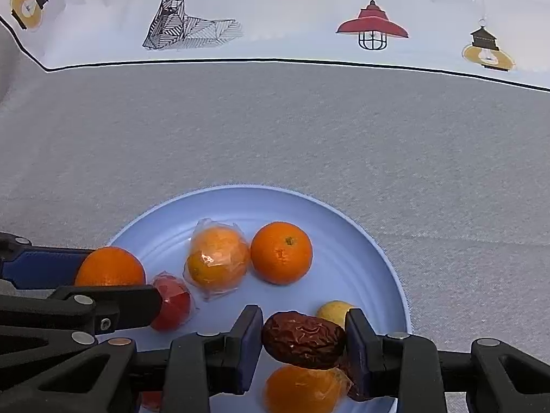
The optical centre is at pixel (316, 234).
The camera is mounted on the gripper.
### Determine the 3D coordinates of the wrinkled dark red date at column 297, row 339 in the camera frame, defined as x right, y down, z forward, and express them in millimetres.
(-3, 40, 135)

